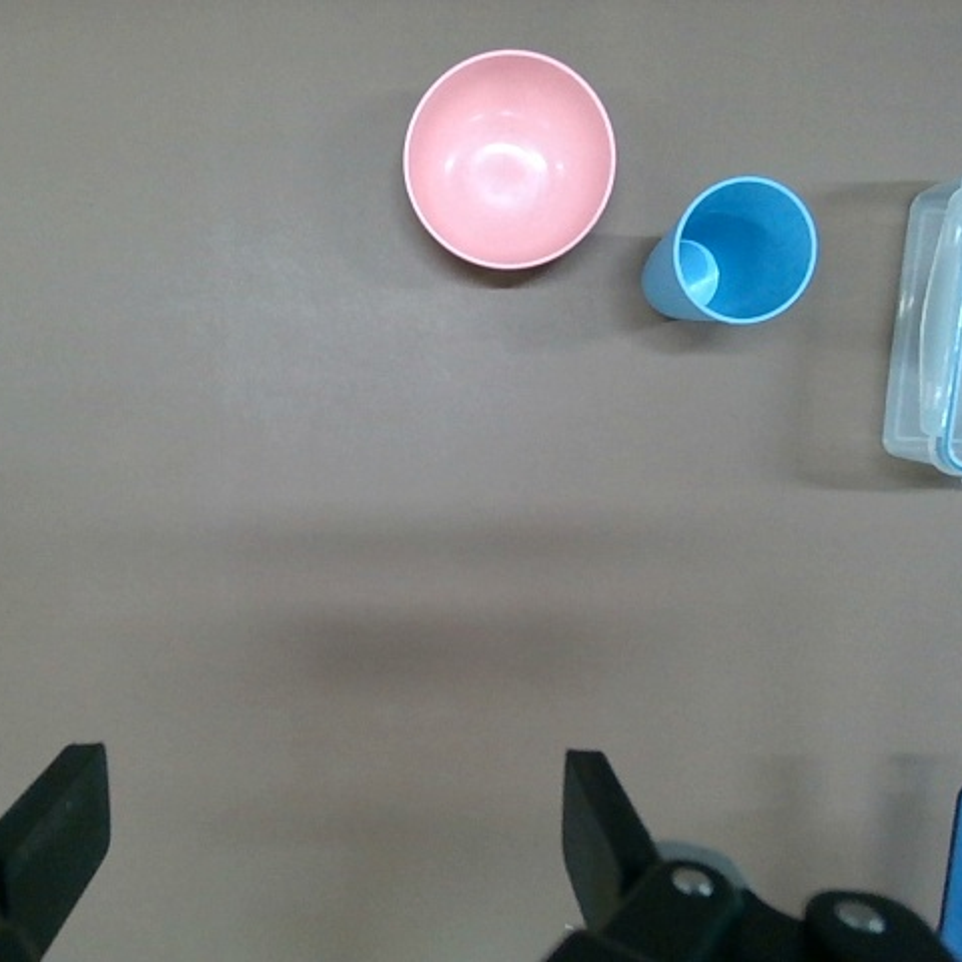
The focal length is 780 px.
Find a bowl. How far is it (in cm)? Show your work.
Pixel: (512, 141)
Opposite edges: (509, 51), (509, 269)
Size in pixels = 269 − 51 = 218 px
Actual size ≈ 13.5 cm
Distance from the camera = focal length × actual size ÷ size in pixels = 780 × 13.5 ÷ 218 = 48.3 cm
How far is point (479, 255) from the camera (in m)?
0.510
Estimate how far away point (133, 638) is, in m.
0.577
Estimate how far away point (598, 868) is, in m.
0.122
